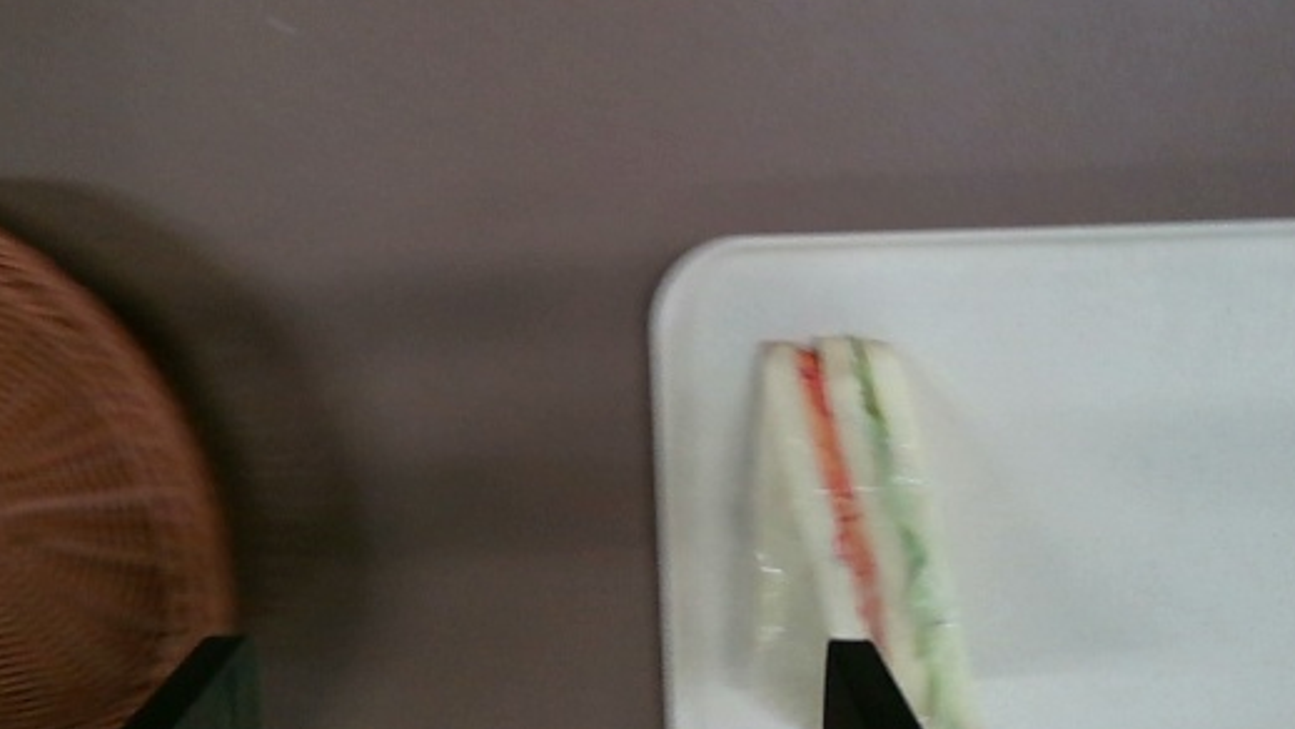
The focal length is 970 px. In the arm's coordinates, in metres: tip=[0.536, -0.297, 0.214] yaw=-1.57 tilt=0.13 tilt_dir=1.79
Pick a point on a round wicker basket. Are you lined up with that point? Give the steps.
Round wicker basket: at (23, 562)
Spot straight below the gripper: (655, 371)
Offset right in the image ~ -0.268 m
Offset up in the image ~ -0.087 m
Image right, in the arm's axes = (cos(yaw), sin(yaw)) = (cos(-1.57), sin(-1.57)) = (0.001, -1.000)
Image up, in the arm's axes = (-sin(yaw), cos(yaw)) = (1.000, 0.001)
Move = offset right * image right + offset up * image up = -0.268 * (0.001, -1.000) + (-0.087) * (1.000, 0.001) = (-0.087, 0.268) m
New position = tip + move = (0.536, -0.297) + (-0.087, 0.268) = (0.449, -0.029) m
Length of the move = sqrt((-0.087)**2 + 0.268**2) = 0.282 m
Lined up (within 0.02 m)? 0.282 >= 0.02, so no
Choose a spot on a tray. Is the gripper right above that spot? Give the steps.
Tray: at (1166, 413)
Spot straight below the gripper: (655, 371)
Offset right in the image ~ 0.186 m
Offset up in the image ~ -0.013 m
Image right, in the arm's axes = (cos(yaw), sin(yaw)) = (cos(-1.57), sin(-1.57)) = (0.001, -1.000)
Image up, in the arm's axes = (-sin(yaw), cos(yaw)) = (1.000, 0.001)
Move = offset right * image right + offset up * image up = 0.186 * (0.001, -1.000) + (-0.013) * (1.000, 0.001) = (-0.013, -0.186) m
New position = tip + move = (0.536, -0.297) + (-0.013, -0.186) = (0.523, -0.483) m
Length of the move = sqrt((-0.013)**2 + (-0.186)**2) = 0.186 m
Lined up (within 0.02 m)? 0.186 >= 0.02, so no
